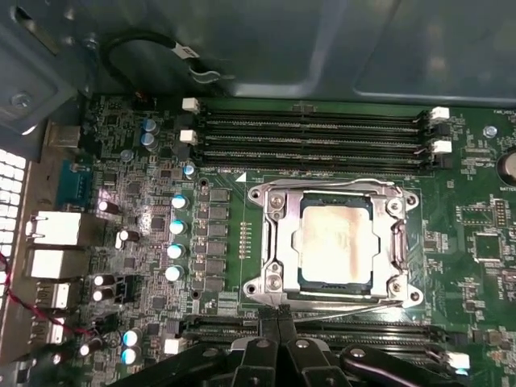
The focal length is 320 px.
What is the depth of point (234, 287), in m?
0.185
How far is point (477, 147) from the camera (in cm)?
19.9
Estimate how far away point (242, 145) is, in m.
0.197
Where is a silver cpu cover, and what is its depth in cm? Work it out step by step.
Location: (334, 237)
Edges: (262, 244), (405, 244)
Apparent size = 405 − 262 = 143 px
True size ≈ 8.3 cm
Depth = focal length × true size ÷ apparent size = 320 × 8.3 ÷ 143 = 18.6 cm
